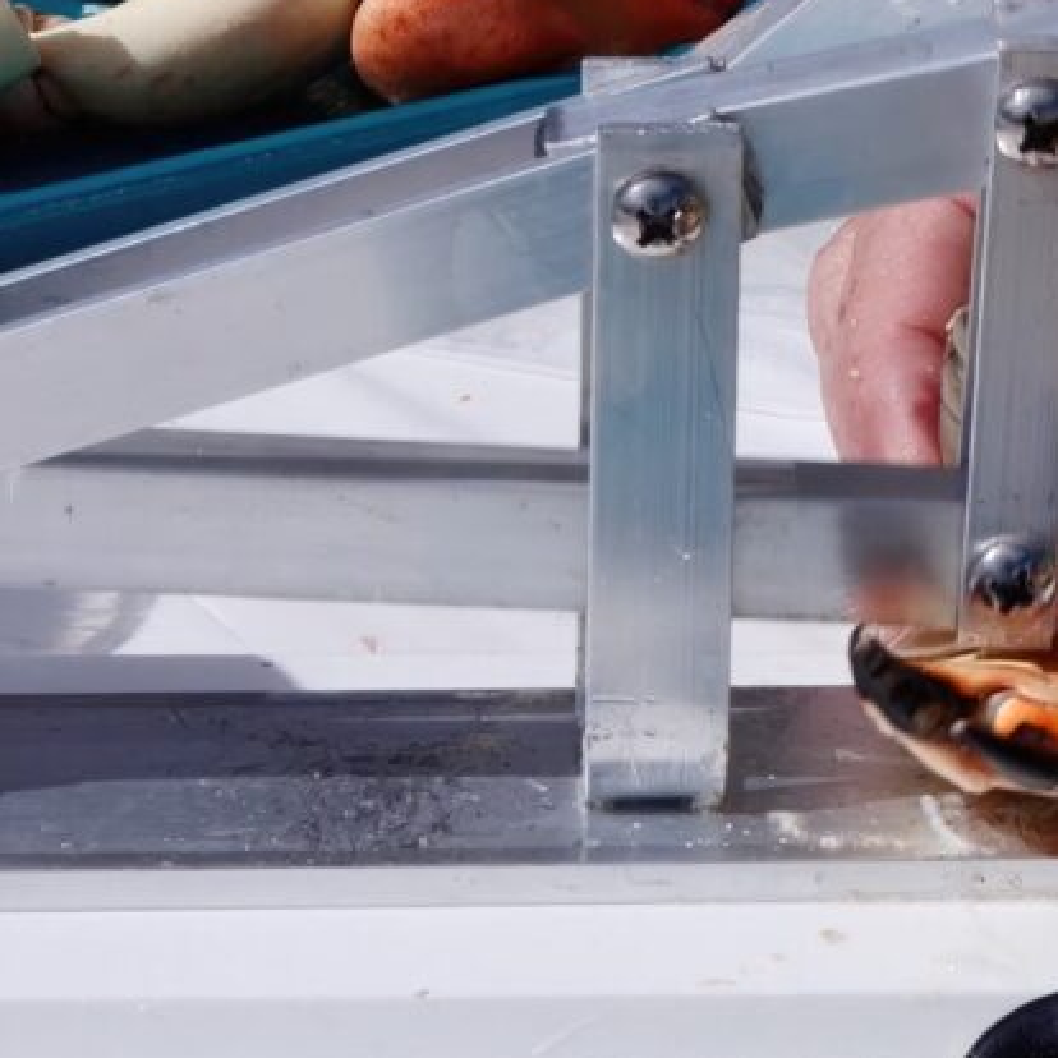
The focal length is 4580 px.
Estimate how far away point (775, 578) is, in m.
0.610
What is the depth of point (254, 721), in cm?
62.6
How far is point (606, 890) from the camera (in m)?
0.607
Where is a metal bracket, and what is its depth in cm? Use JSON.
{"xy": [660, 463], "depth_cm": 59.5}
